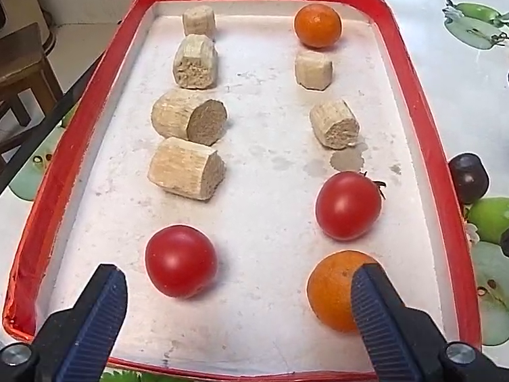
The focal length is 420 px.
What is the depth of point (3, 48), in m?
1.008
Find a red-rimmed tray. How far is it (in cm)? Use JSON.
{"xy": [253, 328], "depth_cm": 17.7}
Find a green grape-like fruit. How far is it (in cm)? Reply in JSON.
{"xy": [493, 215], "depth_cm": 20.6}
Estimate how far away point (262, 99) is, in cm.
27.5
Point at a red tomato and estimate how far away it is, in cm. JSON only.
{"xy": [182, 257], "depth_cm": 17.2}
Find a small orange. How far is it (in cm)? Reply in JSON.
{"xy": [332, 276], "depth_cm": 16.2}
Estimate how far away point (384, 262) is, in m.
0.194
